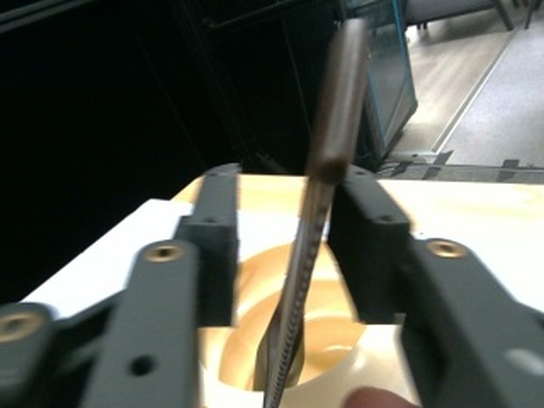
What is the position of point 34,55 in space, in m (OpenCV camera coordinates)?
(-0.643, -0.404, 0.971)

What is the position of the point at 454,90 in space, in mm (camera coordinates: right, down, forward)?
(1040, -645, 2134)

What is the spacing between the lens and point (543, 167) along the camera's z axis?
135.8 centimetres

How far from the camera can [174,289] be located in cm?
6.4

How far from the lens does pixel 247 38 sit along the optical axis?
1225mm

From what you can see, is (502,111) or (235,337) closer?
(235,337)

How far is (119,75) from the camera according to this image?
1149 mm

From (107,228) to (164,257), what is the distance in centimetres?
124.9

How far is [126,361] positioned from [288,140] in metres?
1.39

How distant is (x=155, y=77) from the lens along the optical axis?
4.061 feet

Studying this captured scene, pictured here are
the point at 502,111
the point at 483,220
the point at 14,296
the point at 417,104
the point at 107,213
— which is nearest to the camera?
the point at 483,220

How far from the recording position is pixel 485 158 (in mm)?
1517

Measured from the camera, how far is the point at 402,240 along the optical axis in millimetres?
80

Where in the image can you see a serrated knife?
[306,255]

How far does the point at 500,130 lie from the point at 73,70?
1.69m

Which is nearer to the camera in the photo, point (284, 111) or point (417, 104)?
point (284, 111)

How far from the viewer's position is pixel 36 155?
1019mm

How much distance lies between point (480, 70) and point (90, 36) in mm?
2151
